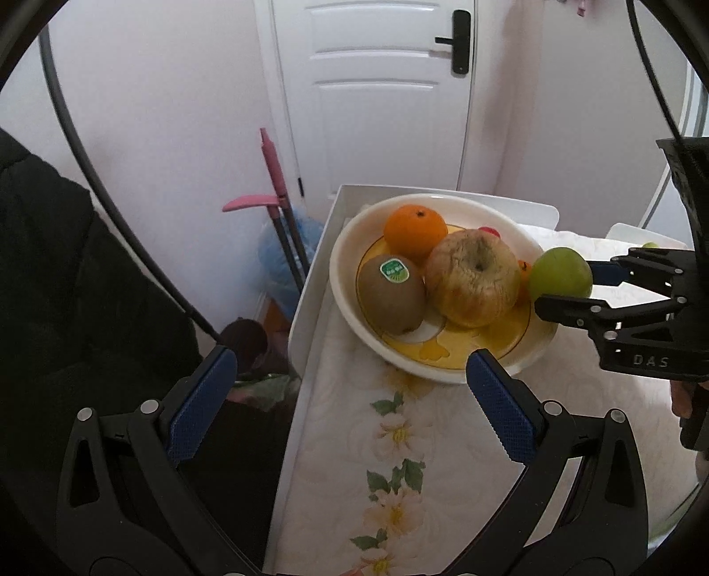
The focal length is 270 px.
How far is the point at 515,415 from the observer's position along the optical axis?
67 millimetres

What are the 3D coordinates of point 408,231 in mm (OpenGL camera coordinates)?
(45, 32, -218)

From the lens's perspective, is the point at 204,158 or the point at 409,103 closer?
the point at 204,158

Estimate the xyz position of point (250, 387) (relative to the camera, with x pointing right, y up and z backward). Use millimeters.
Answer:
(-252, -284, -591)

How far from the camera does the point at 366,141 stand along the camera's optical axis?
106.3 centimetres

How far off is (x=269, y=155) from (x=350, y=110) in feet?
2.576

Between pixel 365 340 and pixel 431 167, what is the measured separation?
1125mm

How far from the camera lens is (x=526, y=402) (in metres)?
0.068

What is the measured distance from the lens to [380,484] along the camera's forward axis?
130 millimetres

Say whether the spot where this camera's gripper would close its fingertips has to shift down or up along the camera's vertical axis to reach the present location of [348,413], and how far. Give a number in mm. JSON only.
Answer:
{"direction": "down", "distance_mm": 59}

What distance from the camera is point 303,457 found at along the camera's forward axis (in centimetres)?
14.1

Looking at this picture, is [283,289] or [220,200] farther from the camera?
[283,289]

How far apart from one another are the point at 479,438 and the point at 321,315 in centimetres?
15.1

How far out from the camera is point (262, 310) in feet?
3.493

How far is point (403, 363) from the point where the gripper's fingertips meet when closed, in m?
0.043

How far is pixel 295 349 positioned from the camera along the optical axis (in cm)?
17.1

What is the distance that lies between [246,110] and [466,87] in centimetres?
82.1

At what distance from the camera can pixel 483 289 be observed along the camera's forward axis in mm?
158

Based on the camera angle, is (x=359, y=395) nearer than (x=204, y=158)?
Yes

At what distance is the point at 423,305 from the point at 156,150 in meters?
0.631

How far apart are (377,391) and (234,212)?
829 mm

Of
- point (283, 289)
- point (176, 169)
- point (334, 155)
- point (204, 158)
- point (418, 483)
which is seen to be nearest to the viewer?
point (418, 483)

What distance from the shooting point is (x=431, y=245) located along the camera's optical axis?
219mm

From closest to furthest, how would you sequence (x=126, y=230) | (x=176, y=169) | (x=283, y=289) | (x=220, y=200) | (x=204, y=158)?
1. (x=126, y=230)
2. (x=176, y=169)
3. (x=204, y=158)
4. (x=220, y=200)
5. (x=283, y=289)

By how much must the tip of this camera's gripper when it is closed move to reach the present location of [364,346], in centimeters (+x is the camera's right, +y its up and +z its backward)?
(0.9, -2.1, -6.5)

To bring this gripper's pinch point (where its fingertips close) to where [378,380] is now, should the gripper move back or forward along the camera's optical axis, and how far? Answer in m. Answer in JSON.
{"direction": "forward", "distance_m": 0.048}

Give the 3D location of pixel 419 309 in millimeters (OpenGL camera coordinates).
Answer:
(46, -27, -182)
